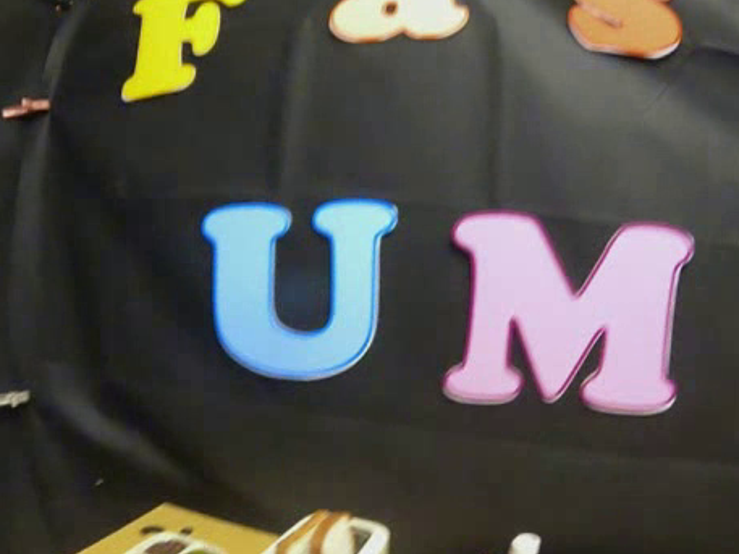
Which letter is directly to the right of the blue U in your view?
The pink letter M is directly to the right of the blue U.
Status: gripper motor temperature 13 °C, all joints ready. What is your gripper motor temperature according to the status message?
My gripper motor temperature is 13 °C.
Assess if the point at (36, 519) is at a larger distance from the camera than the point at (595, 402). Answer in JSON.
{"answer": true}
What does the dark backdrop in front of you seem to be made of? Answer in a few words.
Black fabric or soft sheeting
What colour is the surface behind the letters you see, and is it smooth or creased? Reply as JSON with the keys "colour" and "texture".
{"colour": "black", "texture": "creased"}
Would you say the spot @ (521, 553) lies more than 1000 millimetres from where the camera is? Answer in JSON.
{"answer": false}
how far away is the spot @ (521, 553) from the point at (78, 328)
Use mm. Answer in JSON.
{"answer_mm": 992}
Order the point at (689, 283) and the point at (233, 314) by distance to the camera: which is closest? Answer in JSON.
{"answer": "point at (689, 283)"}
